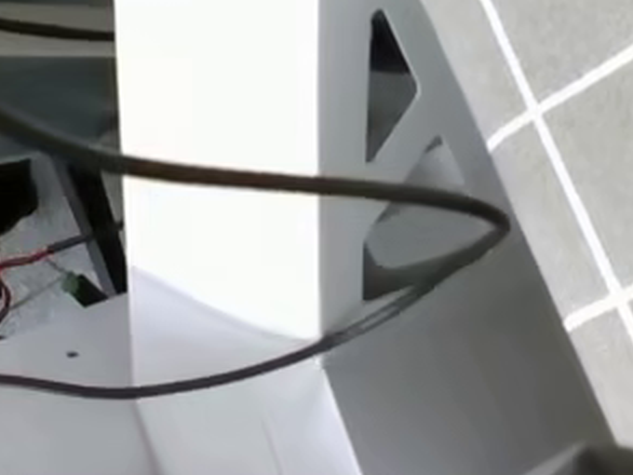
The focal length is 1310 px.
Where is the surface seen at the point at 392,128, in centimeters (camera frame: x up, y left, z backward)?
(5.3, -3.6, -64.2)

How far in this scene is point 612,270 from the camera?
412mm

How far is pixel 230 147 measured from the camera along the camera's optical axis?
640 mm

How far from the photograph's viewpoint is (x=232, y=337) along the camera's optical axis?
711 millimetres

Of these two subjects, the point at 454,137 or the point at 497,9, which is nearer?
the point at 497,9

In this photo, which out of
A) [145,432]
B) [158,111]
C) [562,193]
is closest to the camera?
[562,193]

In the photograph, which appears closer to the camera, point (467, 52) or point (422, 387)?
point (467, 52)

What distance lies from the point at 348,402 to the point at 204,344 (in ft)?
0.295

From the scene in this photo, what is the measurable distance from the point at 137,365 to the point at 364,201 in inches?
8.62

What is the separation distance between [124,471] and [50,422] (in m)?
0.060

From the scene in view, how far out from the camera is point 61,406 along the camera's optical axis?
0.868m

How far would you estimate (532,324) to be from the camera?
2.622 ft

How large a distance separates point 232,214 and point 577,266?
10.69 inches

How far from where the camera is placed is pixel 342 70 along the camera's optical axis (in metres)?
0.579

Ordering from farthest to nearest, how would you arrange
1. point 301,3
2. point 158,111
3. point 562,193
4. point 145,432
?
1. point 145,432
2. point 158,111
3. point 301,3
4. point 562,193

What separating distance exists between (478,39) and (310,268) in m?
0.219

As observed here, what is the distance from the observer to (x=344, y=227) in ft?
2.141

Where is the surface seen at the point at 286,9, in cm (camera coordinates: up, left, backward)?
(9.6, 1.3, -55.5)

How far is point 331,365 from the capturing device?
697 millimetres

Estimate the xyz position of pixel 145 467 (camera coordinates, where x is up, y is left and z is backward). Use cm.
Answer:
(-15.0, 11.1, -85.4)

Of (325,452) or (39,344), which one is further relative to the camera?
(39,344)

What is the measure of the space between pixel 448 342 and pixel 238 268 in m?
0.142

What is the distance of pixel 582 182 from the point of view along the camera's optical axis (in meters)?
0.419
